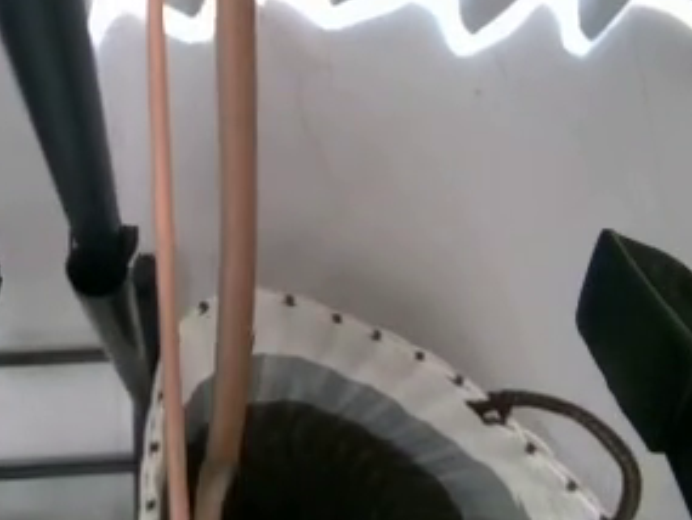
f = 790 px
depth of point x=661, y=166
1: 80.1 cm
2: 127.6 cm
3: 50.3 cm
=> 2
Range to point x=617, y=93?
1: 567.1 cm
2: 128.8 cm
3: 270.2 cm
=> 2
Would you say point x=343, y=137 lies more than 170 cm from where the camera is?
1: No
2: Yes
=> 1
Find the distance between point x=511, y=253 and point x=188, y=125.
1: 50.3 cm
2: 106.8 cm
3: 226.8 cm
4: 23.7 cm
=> 1
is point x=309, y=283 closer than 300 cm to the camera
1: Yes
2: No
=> 1
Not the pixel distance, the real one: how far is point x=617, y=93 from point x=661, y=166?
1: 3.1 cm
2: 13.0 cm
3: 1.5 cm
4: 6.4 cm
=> 2
